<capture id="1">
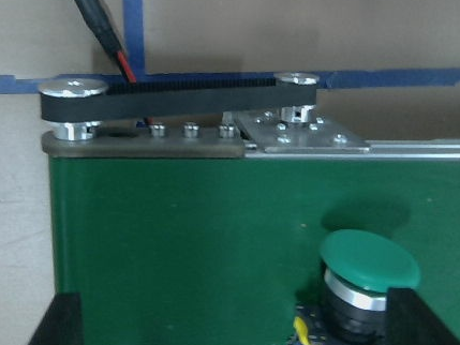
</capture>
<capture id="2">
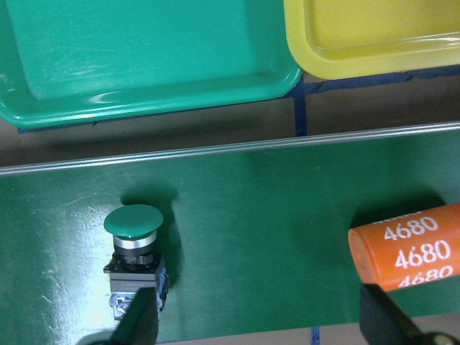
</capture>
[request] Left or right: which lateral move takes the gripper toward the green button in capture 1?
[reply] Right.
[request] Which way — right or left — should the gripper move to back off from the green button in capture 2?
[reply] Right.
